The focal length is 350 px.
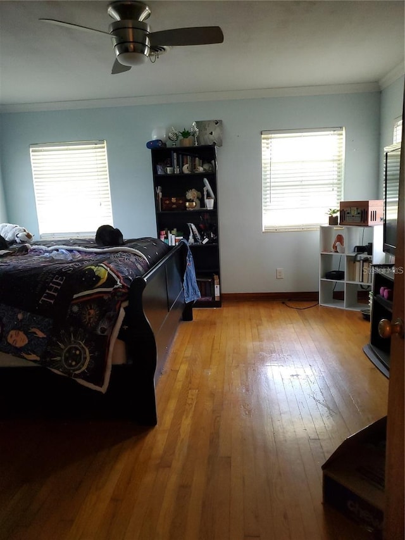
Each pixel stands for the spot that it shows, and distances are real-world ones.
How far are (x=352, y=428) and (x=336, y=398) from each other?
0.98 ft

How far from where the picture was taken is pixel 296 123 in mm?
3979

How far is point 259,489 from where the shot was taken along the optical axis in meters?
1.50

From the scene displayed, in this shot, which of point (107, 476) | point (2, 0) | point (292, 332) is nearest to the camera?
point (107, 476)

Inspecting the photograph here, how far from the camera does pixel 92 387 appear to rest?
5.85 feet

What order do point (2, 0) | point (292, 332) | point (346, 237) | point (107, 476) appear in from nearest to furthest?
1. point (107, 476)
2. point (2, 0)
3. point (292, 332)
4. point (346, 237)

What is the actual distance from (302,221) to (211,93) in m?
1.78

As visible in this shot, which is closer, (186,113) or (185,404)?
(185,404)

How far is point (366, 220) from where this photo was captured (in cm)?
350

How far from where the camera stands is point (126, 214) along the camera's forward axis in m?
4.32

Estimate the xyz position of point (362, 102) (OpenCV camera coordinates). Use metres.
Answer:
(1.76, -1.83, 3.88)

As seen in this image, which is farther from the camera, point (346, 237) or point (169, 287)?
point (346, 237)

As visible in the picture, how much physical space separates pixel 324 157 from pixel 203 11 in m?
2.29

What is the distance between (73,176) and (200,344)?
8.75 feet

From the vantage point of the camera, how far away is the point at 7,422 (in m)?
2.03

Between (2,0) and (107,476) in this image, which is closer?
(107,476)

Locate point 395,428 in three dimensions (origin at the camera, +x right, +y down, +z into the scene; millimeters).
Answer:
(536, 439, 984)

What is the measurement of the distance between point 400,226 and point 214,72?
2.94m

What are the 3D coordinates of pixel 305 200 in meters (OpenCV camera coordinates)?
(1.21, -0.81, 4.14)

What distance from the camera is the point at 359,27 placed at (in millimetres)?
2496

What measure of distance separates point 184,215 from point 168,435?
2.85 m

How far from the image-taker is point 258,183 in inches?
162

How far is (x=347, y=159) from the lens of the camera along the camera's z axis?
3990mm
